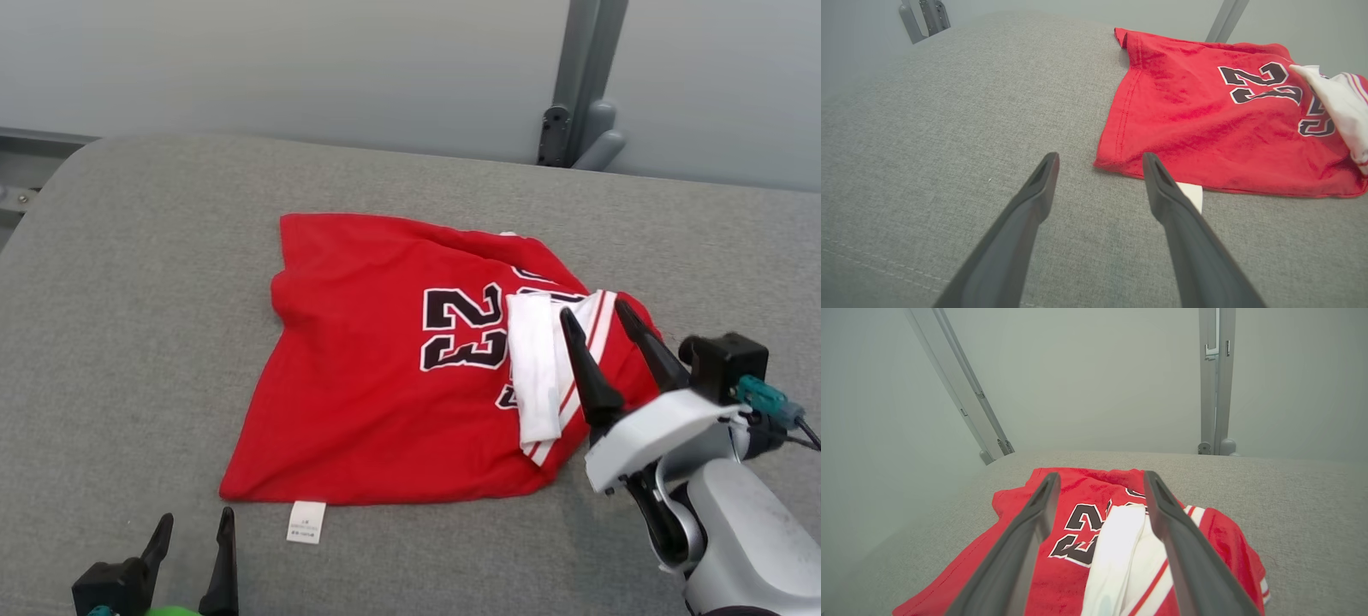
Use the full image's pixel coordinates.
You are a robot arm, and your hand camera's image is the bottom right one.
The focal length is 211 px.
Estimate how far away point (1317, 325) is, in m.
0.391
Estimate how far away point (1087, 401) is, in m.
0.760
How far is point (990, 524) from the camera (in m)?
0.339
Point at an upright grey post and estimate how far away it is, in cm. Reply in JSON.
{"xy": [1211, 385], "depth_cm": 54.7}
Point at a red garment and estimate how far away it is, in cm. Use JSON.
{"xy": [1087, 490], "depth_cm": 32.0}
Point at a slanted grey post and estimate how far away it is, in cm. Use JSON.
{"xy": [962, 393], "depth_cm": 95.0}
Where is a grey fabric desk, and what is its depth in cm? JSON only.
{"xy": [1300, 513], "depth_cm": 21.9}
